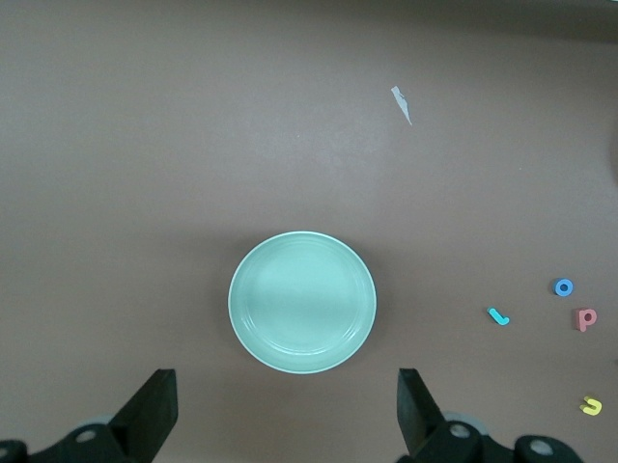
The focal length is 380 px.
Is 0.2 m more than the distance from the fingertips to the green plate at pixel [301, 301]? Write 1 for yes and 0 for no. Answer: 0
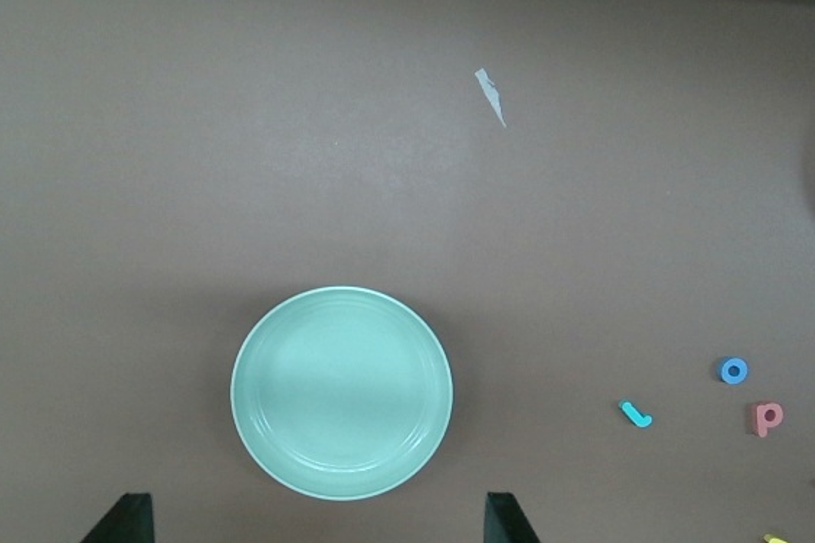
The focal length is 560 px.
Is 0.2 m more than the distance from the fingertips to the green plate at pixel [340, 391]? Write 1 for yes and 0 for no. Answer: 0
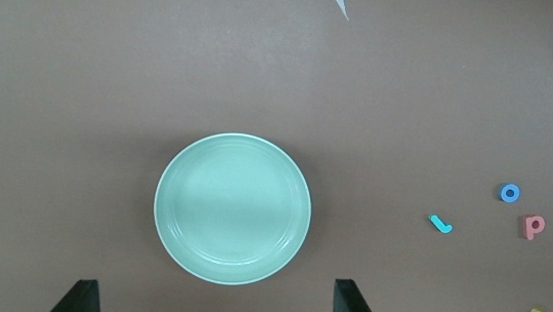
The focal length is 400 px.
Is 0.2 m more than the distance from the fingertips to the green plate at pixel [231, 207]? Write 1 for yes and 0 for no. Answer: 0
